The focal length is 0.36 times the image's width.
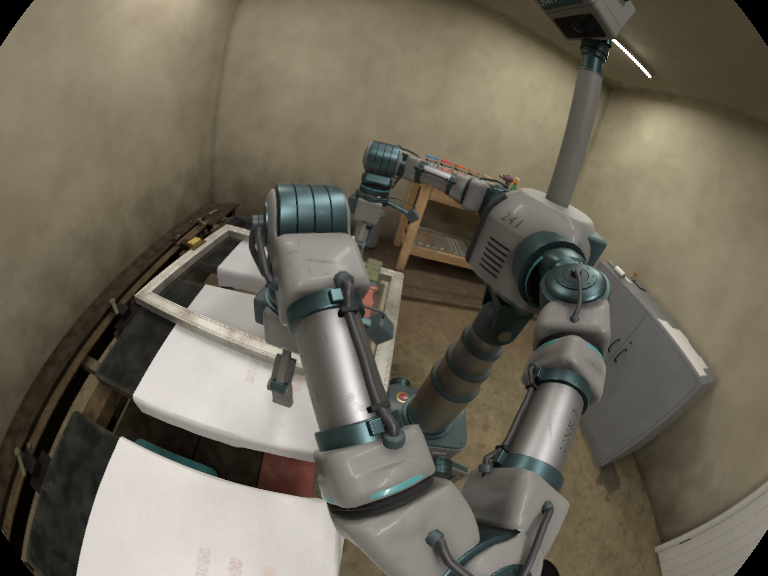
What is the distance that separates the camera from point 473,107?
2.097 m

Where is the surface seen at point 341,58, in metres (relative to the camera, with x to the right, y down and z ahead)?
(-0.379, -2.048, 1.815)

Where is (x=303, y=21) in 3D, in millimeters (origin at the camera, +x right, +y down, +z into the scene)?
(-726, -2404, 1548)

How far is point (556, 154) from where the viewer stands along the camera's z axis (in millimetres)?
2310

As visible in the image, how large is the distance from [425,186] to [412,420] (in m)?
1.731

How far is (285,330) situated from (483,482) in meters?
0.224

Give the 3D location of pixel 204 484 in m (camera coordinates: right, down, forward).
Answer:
(-0.269, 0.294, 0.271)

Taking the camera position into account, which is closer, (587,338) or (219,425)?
(587,338)

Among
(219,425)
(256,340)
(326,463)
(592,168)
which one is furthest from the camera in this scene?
(592,168)

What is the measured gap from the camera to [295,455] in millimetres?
384

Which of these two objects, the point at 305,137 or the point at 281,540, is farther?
the point at 305,137

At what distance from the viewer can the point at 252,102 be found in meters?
1.987

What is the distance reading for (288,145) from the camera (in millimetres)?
2287

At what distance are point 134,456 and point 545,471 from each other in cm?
54.7

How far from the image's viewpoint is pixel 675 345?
0.874m

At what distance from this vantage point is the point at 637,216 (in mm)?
1640

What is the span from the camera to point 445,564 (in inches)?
3.47

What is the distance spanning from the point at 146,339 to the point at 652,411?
2199mm

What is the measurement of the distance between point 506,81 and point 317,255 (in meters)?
2.882

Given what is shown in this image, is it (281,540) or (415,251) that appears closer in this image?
(281,540)

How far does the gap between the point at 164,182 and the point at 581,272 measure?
2603 mm

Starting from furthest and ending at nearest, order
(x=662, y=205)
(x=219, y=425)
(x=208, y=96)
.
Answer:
(x=208, y=96) > (x=662, y=205) > (x=219, y=425)

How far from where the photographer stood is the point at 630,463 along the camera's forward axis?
115.4 cm
